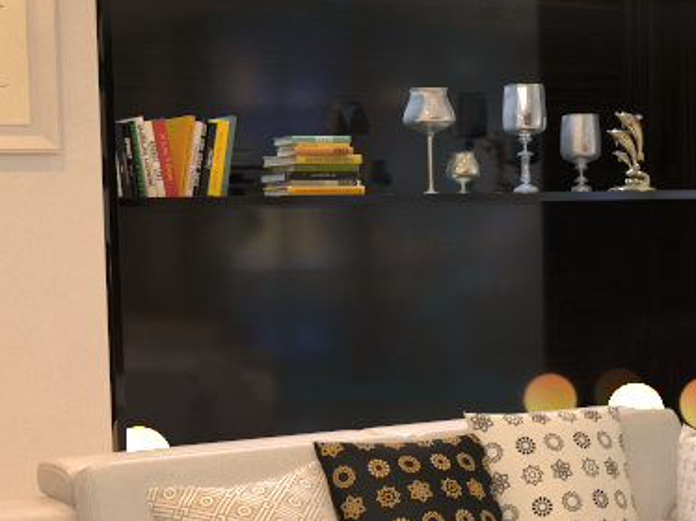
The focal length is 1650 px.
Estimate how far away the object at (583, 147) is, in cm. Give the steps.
Opposite edges: (580, 113), (580, 192)
Physical span ≈ 30.7 cm
Span in the image = 192 − 113 = 79 px
Distance from the camera = focal length × physical span / span in the image = 1650 × 30.7 / 79 = 641.2 cm
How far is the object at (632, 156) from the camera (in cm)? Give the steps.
Opposite edges: (622, 112), (634, 191)
Physical span ≈ 30.0 cm
Span in the image = √((634 − 622)² + (191 − 112)²) = 80 px
Distance from the camera = focal length × physical span / span in the image = 1650 × 30.0 / 80 = 618.8 cm
